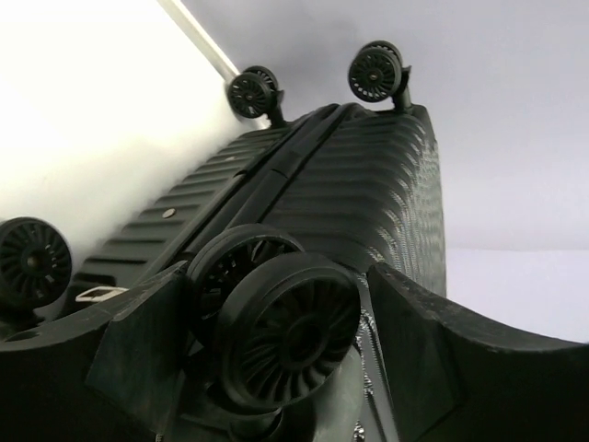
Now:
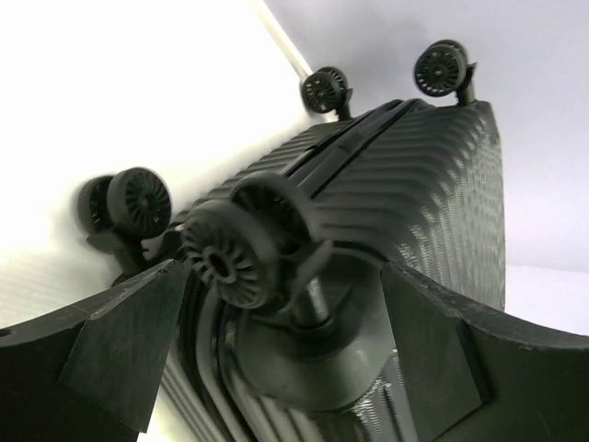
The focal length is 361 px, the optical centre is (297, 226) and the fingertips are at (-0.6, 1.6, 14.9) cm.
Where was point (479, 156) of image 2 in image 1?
[422, 166]
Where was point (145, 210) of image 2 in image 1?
[33, 271]
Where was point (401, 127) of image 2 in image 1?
[341, 138]
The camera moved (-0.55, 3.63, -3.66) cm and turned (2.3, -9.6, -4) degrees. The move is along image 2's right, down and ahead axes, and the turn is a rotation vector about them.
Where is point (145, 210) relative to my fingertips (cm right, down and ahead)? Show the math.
In image 1: (33, 271)
Lens distortion: small
Without the rotation = (33, 271) rotated by (-2.3, 9.6, 4) degrees = (113, 266)
Parallax in y = 266 - 210 = 56 px
Pixels from centre = 266 - 226 = 40 px
Depth = (focal length * move down - pixels from centre * move ahead) / parallax = (361 * 3.63 - 40 * (-3.66)) / 56 = (1310.43 - (-146.4)) / 56 = 1456.83 / 56 = 26.0 cm
Right of the camera = (x - centre x) * depth / focal length = (145 - 297) * 26.0 / 361 = -10.9 cm
Down from the camera = (y - centre y) * depth / focal length = (210 - 226) * 26.0 / 361 = -1.2 cm
From the fingertips = (right, down, depth) - fingertips = (-10.9, -1.2, 26.0) - (-0.6, 1.6, 14.9) = (-10.3, -2.8, 11.1) cm
Between the fingers? no
